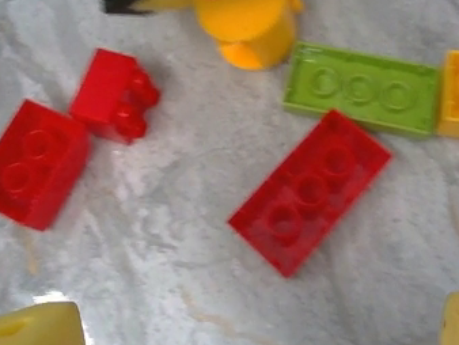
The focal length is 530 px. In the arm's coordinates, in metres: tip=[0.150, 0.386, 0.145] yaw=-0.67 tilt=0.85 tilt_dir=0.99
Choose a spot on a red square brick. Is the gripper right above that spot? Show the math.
Red square brick: pixel (30, 162)
Going straight down, the gripper lands at: (294, 336)
Error right in the image ≈ -0.106 m
Error up in the image ≈ 0.069 m
Image right, in the arm's axes = (cos(yaw), sin(yaw)) = (cos(-0.67), sin(-0.67)) = (0.784, -0.621)
Image up, in the arm's axes = (-sin(yaw), cos(yaw)) = (0.621, 0.784)
Move = error right × image right + error up × image up = -0.106 × (0.784, -0.621) + 0.069 × (0.621, 0.784) = (-0.040, 0.120) m
Target = tip + move = (0.150, 0.386) + (-0.040, 0.120) = (0.110, 0.506) m
Distance to move = √((-0.040)² + 0.120²) = 0.126 m
Lined up (within 0.02 m)? 0.126 ≥ 0.02, so no
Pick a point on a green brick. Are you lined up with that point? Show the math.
Green brick: pixel (363, 87)
Going straight down, the gripper lands at: (294, 336)
Error right in the image ≈ 0.035 m
Error up in the image ≈ 0.102 m
Image right, in the arm's axes = (cos(yaw), sin(yaw)) = (cos(-0.67), sin(-0.67)) = (0.784, -0.621)
Image up, in the arm's axes = (-sin(yaw), cos(yaw)) = (0.621, 0.784)
Move = error right × image right + error up × image up = 0.035 × (0.784, -0.621) + 0.102 × (0.621, 0.784) = (0.091, 0.058) m
Target = tip + move = (0.150, 0.386) + (0.091, 0.058) = (0.241, 0.444) m
Distance to move = √(0.091² + 0.058²) = 0.108 m
Lined up (within 0.02 m)? 0.108 ≥ 0.02, so no
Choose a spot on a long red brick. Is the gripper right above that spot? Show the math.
Long red brick: pixel (311, 193)
Going straight down, the gripper lands at: (294, 336)
Error right in the image ≈ 0.010 m
Error up in the image ≈ 0.054 m
Image right, in the arm's axes = (cos(yaw), sin(yaw)) = (cos(-0.67), sin(-0.67)) = (0.784, -0.621)
Image up, in the arm's axes = (-sin(yaw), cos(yaw)) = (0.621, 0.784)
Move = error right × image right + error up × image up = 0.010 × (0.784, -0.621) + 0.054 × (0.621, 0.784) = (0.041, 0.036) m
Target = tip + move = (0.150, 0.386) + (0.041, 0.036) = (0.191, 0.422) m
Distance to move = √(0.041² + 0.036²) = 0.055 m
Lined up (within 0.02 m)? 0.055 ≥ 0.02, so no
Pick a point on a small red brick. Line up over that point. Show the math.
Small red brick: pixel (118, 94)
Going straight down, the gripper lands at: (294, 336)
Error right in the image ≈ -0.066 m
Error up in the image ≈ 0.093 m
Image right, in the arm's axes = (cos(yaw), sin(yaw)) = (cos(-0.67), sin(-0.67)) = (0.784, -0.621)
Image up, in the arm's axes = (-sin(yaw), cos(yaw)) = (0.621, 0.784)
Move = error right × image right + error up × image up = -0.066 × (0.784, -0.621) + 0.093 × (0.621, 0.784) = (0.006, 0.114) m
Target = tip + move = (0.150, 0.386) + (0.006, 0.114) = (0.156, 0.500) m
Distance to move = √(0.006² + 0.114²) = 0.114 m
Lined up before the move (within 0.02 m)? 0.114 ≥ 0.02, so no
